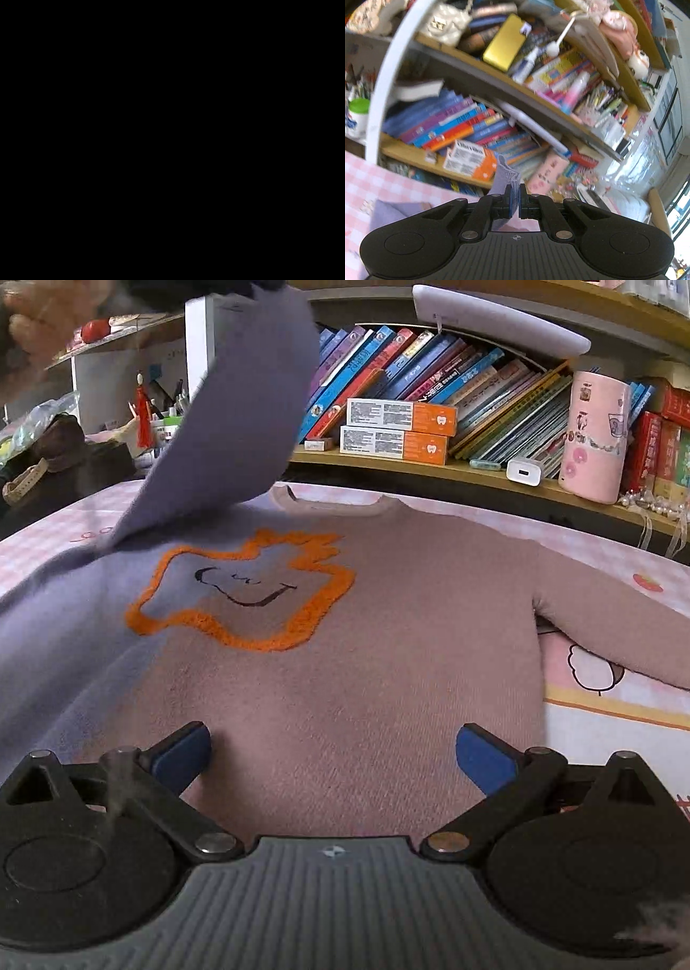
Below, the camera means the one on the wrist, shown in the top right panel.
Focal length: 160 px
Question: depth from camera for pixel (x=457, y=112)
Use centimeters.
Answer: In this image, the depth of pixel (x=457, y=112) is roughly 40.8 cm.

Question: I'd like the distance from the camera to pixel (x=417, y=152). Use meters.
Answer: In camera coordinates, pixel (x=417, y=152) has a depth of 0.390 m.

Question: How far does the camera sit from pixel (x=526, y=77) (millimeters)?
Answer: Along the camera's viewing axis, pixel (x=526, y=77) is 396 mm out.

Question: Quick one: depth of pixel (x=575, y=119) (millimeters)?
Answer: In camera coordinates, pixel (x=575, y=119) has a depth of 486 mm.

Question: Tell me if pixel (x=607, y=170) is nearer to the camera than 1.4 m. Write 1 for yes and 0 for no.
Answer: 1

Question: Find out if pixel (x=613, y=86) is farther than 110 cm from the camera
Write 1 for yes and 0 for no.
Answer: 0

